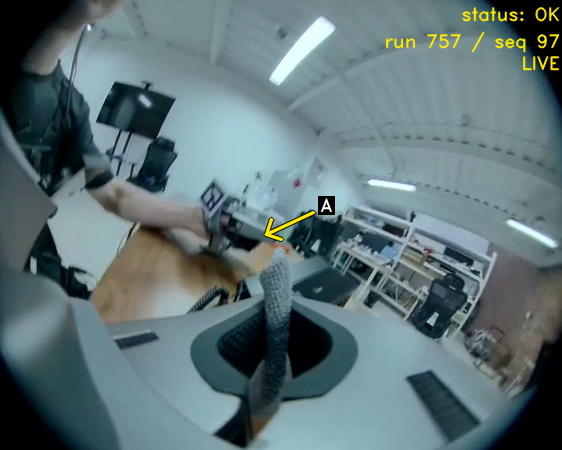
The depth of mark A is 0.3 meters.
